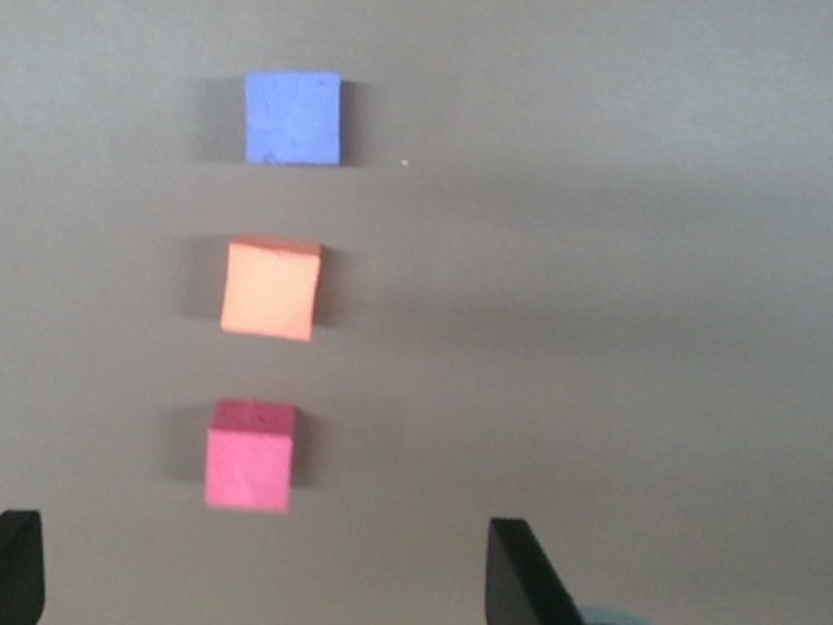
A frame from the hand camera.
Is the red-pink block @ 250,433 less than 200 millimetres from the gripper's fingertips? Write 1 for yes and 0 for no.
0
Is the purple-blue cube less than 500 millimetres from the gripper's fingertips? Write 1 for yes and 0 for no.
1
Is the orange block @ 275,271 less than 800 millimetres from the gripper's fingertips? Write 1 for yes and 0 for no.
1
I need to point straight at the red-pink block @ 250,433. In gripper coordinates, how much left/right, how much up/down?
left by 36 millimetres; down by 84 millimetres
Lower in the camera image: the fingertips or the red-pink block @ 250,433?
the fingertips
